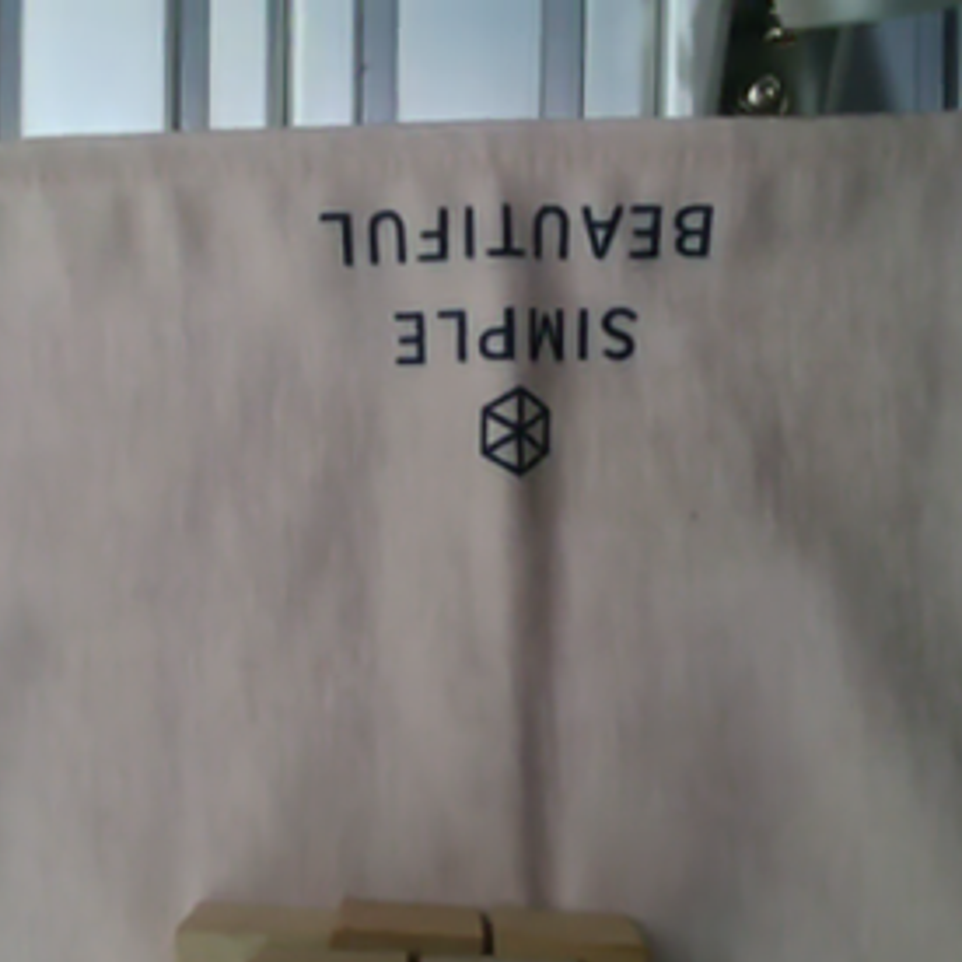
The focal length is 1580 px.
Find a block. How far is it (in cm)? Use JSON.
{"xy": [383, 925], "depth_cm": 31.3}
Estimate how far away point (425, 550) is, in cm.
33.4
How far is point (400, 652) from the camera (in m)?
0.335
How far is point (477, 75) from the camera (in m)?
0.338
